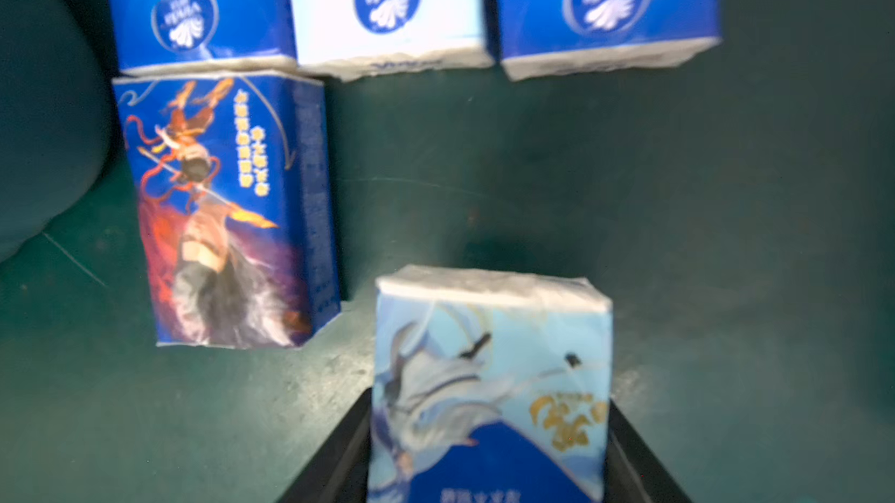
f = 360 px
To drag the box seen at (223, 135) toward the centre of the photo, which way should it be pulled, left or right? right
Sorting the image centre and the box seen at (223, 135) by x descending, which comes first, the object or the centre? the centre
